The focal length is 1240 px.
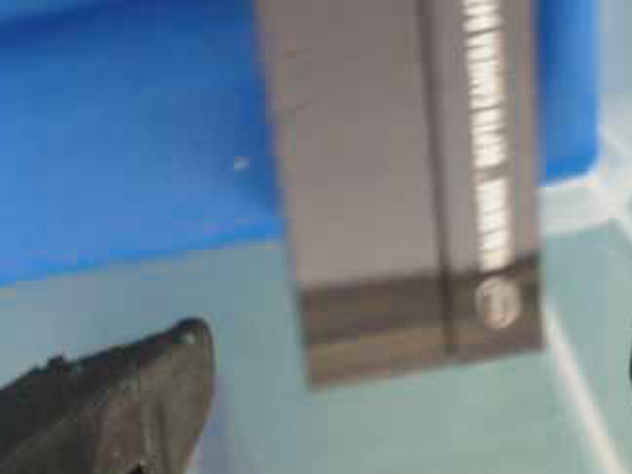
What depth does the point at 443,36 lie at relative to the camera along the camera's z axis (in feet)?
0.77

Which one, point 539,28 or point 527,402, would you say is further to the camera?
point 539,28

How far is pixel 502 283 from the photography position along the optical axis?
25.5 cm

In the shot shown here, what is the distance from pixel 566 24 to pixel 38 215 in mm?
146

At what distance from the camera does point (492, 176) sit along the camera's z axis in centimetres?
24.5

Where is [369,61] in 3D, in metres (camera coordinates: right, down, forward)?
(0.010, -0.033, 0.235)

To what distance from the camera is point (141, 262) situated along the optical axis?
35.5 centimetres

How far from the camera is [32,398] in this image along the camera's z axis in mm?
127

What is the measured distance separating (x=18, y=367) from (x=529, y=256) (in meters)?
0.18

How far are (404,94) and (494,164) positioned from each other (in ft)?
0.08

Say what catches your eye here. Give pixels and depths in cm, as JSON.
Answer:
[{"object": "box", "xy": [404, 100], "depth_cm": 23.8}]

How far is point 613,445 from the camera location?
256 mm

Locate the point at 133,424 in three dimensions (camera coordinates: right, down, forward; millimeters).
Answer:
(-20, 20, 136)

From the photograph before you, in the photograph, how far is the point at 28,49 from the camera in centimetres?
31.5

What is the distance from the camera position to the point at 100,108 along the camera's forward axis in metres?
0.32

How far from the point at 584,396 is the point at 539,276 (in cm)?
3.6

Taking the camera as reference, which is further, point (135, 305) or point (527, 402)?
point (135, 305)

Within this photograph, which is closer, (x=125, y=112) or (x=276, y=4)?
(x=276, y=4)
